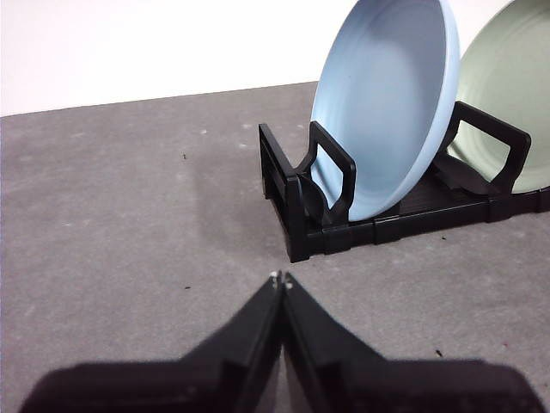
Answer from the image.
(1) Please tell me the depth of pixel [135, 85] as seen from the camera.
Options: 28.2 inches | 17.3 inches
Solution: 28.2 inches
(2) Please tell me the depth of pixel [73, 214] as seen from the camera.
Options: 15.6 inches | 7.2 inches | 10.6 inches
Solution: 15.6 inches
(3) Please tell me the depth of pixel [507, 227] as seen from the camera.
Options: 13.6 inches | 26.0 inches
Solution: 13.6 inches
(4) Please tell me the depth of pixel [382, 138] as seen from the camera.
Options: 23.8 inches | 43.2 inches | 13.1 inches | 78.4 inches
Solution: 13.1 inches
